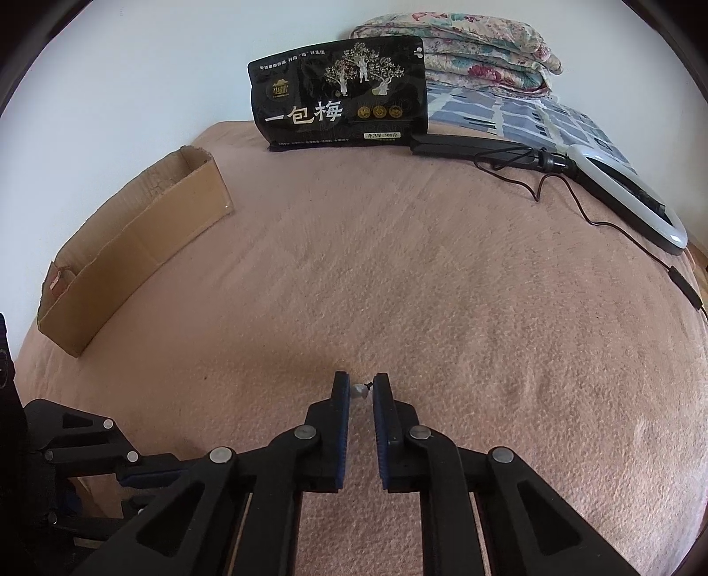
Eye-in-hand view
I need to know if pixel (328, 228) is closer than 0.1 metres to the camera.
no
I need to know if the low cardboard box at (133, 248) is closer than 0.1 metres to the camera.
no
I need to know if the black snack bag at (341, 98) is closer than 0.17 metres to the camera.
no
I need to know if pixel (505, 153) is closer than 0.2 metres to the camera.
no
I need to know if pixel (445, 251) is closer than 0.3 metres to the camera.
yes
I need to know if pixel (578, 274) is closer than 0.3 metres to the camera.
yes
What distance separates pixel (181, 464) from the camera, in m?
approx. 0.105 metres
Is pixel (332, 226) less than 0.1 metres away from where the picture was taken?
no
